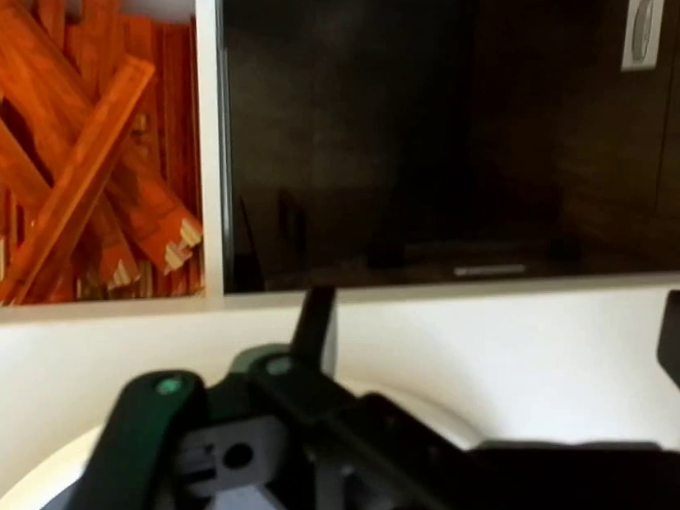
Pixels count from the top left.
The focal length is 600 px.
[request] Tell me how far into the scene the point at (298, 82) sits, measured from the camera.
[reply] 1224 millimeters.
[request] For this image, determine the depth of the point at (509, 39).
[reply] 1076 millimeters.
[request] the depth at the smooth white countertop located at (561, 343)?
[reply] 463 millimeters.
[request] By how much does the camera's distance to the point at (497, 43) exceed its distance to the point at (68, 473)?
[reply] 732 millimeters.
